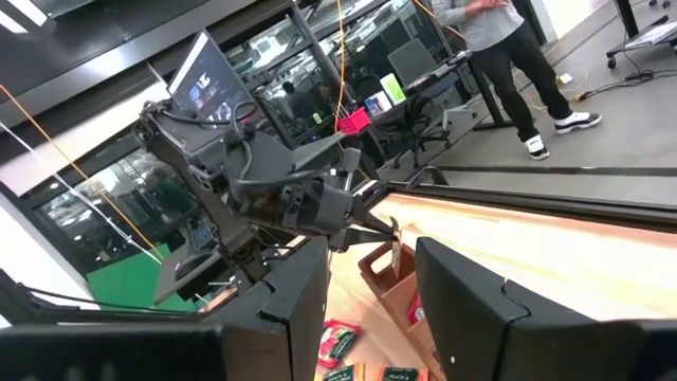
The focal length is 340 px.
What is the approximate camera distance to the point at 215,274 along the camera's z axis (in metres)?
1.024

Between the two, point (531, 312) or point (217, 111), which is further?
point (217, 111)

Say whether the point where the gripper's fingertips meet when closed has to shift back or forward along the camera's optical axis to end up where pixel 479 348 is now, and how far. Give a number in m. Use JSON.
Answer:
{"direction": "back", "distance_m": 0.042}

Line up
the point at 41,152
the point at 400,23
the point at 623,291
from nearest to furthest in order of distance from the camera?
the point at 623,291 < the point at 41,152 < the point at 400,23

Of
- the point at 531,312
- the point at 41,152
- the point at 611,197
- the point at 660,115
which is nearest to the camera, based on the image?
the point at 531,312

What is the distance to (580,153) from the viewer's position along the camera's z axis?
213.1cm

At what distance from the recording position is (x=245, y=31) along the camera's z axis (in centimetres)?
328.3

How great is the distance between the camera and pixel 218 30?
3.166 m

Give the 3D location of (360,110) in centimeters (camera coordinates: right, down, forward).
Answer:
(11.2, -58.3, 250.1)

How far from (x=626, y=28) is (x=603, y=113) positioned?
1034mm

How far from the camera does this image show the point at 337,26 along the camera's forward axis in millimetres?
3607

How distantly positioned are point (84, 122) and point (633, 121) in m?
4.074

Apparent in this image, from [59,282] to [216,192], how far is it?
3.368m

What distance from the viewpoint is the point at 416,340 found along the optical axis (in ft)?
1.098

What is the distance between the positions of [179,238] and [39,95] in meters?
1.576

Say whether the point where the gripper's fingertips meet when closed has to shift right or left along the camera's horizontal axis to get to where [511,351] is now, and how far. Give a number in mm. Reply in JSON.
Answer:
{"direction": "right", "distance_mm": 17}

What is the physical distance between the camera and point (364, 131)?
100.39 inches

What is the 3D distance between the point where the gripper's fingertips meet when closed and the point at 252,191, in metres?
0.256

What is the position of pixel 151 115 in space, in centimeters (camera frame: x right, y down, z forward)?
(-29.3, -11.4, 51.8)

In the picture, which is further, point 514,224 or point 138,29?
point 138,29

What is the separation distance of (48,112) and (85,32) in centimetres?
72.0

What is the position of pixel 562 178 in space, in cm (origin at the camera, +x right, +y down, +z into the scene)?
(128.3, -7.3, 201.3)

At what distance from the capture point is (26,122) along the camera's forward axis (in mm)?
2730

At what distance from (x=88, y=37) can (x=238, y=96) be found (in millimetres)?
2510

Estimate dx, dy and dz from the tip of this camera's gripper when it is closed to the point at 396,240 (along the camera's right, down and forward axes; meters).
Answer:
(0.056, 0.046, 0.335)

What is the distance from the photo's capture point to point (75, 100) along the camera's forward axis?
2.825 metres
